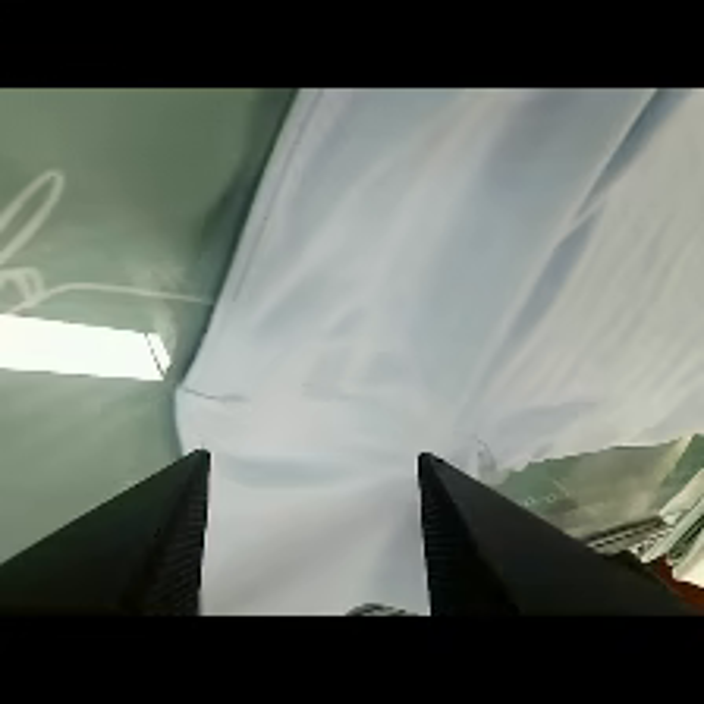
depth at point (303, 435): 287 millimetres
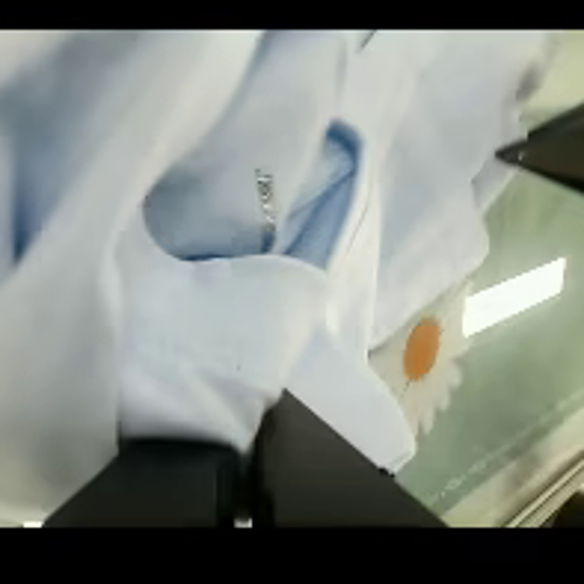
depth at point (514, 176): 468 millimetres
